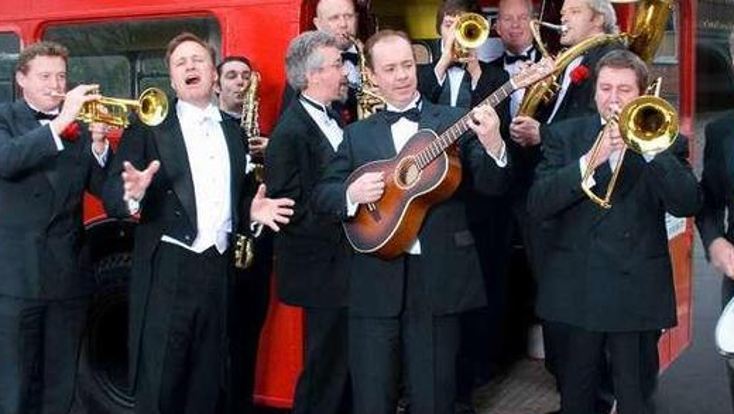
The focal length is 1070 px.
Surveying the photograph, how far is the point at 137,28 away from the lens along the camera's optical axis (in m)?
5.19

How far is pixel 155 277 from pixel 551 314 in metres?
1.47

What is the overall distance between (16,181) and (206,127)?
2.39 ft

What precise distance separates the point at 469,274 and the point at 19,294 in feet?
5.44

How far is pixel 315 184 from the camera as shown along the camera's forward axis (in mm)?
4181

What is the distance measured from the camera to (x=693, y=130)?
589 cm

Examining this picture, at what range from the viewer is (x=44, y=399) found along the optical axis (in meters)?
4.17

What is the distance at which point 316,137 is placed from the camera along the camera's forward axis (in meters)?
4.16

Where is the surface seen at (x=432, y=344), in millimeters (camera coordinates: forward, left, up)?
(3902, -240, -500)

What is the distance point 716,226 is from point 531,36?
1401 mm

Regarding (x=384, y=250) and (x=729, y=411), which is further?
(x=729, y=411)

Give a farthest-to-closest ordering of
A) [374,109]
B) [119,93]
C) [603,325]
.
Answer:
[119,93], [374,109], [603,325]

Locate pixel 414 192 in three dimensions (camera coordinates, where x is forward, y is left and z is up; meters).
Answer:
(3.72, -0.16, 0.05)

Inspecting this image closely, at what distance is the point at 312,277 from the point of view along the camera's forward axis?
13.7ft

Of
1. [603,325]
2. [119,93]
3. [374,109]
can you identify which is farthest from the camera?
[119,93]

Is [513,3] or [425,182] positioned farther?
[513,3]

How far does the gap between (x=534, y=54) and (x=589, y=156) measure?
139cm

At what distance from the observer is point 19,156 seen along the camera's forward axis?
12.4 ft

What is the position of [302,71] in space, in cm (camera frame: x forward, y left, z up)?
(410, 25, 52)

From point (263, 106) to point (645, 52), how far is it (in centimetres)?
171

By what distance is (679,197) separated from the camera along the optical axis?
3.55m

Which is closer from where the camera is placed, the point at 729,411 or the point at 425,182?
the point at 425,182

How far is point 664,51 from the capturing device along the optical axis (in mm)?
5442
